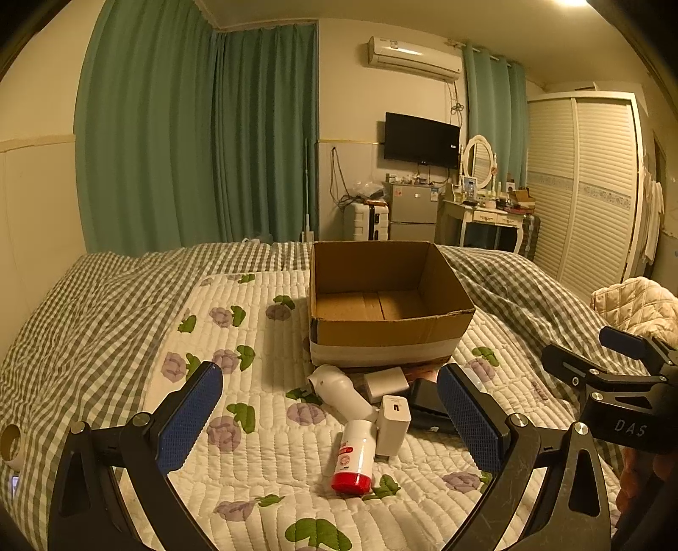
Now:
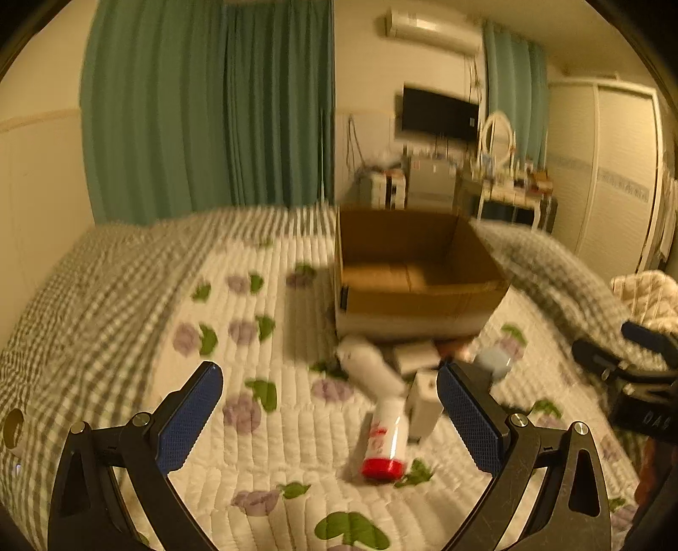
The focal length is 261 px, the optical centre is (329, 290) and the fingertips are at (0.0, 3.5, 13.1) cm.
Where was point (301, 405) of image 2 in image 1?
[277, 427]
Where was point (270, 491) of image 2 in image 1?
[248, 502]
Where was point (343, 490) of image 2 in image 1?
[314, 502]
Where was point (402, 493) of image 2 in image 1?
[368, 505]
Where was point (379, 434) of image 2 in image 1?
[346, 452]
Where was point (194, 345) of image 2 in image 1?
[181, 372]
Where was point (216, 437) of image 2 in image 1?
[201, 455]
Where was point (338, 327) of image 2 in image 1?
[312, 357]
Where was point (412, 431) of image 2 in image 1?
[379, 450]
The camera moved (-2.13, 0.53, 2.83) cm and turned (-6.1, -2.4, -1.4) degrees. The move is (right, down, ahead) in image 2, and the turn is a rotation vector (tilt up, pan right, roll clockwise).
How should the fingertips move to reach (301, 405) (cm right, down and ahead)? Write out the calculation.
In image 1: (277, 427)
Lens distortion: too large to triangulate
Depth ≈ 24.5 cm
Right of the camera ≈ -2.8 cm
Down from the camera ≈ 11.6 cm
From the fingertips = (right, down, depth) - fingertips = (-2.8, 11.6, 24.5) - (0.0, 3.5, 13.1) = (-2.8, 8.1, 11.4) cm
Between the fingers? no
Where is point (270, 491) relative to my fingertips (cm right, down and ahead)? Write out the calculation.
In image 1: (248, 502)
Lens distortion: too large to triangulate
Depth ≈ 15.9 cm
Right of the camera ≈ -4.6 cm
Down from the camera ≈ 16.1 cm
From the fingertips = (right, down, depth) - fingertips = (-4.6, 16.1, 15.9) - (0.0, 3.5, 13.1) = (-4.6, 12.6, 2.8) cm
Between the fingers? no
